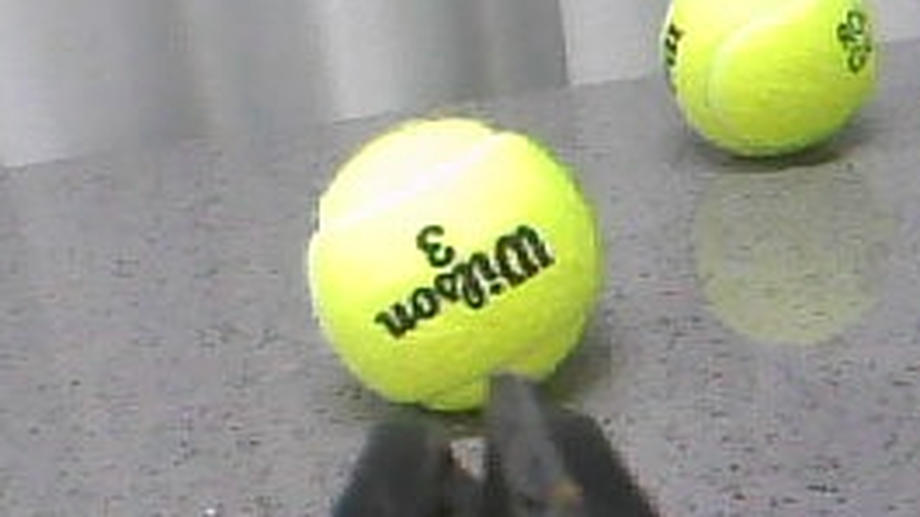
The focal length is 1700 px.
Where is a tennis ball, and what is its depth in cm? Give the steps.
Pixel: (449, 265)
Edges: (316, 321), (585, 199)
Apparent size = √((585 - 316)² + (321 - 199)²) = 295 px
True size ≈ 6.7 cm
Depth = focal length · true size / apparent size = 1700 · 6.7 / 295 = 38.6 cm
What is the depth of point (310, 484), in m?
0.38
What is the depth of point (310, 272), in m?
0.39
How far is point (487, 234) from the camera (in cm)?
37.4
